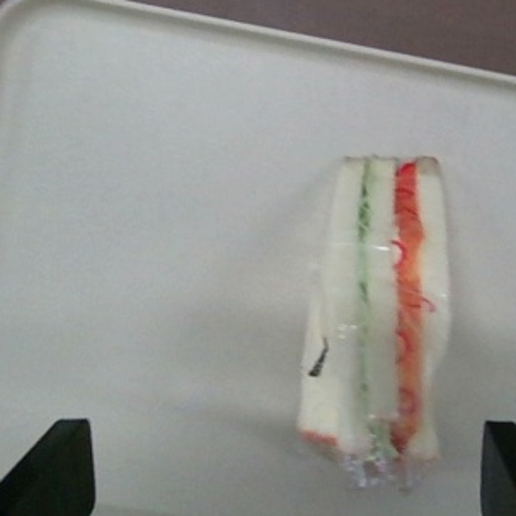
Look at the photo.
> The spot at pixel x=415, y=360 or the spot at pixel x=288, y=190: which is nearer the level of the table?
spot at pixel x=288, y=190
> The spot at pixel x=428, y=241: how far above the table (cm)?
3.5
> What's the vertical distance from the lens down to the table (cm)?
32.2
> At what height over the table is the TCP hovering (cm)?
16.2
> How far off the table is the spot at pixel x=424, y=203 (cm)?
2.9
